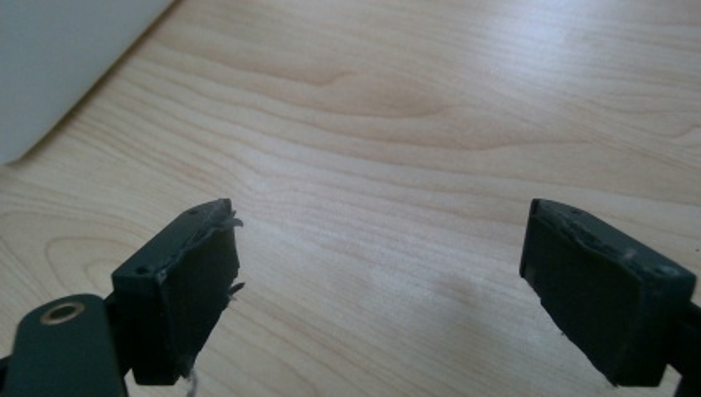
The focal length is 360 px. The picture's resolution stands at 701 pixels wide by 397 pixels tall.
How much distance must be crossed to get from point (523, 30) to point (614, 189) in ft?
0.30

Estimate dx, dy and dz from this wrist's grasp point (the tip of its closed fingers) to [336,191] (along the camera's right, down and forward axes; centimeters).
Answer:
(-1.4, -0.9, 3.4)

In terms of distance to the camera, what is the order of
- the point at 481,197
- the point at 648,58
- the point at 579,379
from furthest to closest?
the point at 648,58, the point at 481,197, the point at 579,379

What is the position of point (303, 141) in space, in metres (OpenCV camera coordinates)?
(-0.020, -0.025, 0.158)

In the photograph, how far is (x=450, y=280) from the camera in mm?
128

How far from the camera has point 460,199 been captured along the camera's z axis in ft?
0.46

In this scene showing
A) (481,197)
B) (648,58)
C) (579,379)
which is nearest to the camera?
(579,379)

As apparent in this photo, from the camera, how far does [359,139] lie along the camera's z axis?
156 mm

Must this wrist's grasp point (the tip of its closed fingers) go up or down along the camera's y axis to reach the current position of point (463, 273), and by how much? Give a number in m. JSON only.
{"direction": "down", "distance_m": 0.021}

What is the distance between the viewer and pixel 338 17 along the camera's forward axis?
0.19 metres

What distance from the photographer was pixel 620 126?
15.1 cm

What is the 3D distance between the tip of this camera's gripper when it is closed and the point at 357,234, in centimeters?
2.7

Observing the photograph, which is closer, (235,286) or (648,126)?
(235,286)

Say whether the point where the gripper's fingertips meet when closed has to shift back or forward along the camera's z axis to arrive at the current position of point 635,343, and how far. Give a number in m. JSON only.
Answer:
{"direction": "back", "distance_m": 0.050}

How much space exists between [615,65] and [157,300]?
0.20 m

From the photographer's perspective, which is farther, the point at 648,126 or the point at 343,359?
the point at 648,126

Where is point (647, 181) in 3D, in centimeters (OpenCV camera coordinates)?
(11.7, -0.7, 14.0)

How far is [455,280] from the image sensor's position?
0.13m

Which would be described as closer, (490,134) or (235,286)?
(235,286)

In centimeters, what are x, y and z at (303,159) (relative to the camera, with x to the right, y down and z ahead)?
(-2.0, -1.6, 15.4)

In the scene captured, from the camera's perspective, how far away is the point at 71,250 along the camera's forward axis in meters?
0.14

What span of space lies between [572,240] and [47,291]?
0.571ft

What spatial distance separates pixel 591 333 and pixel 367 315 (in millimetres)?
69

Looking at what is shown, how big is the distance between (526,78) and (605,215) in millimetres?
71

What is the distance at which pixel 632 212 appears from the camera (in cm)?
13.5

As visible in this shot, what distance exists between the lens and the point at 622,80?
0.532 ft

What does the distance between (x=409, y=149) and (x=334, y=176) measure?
3.4 centimetres
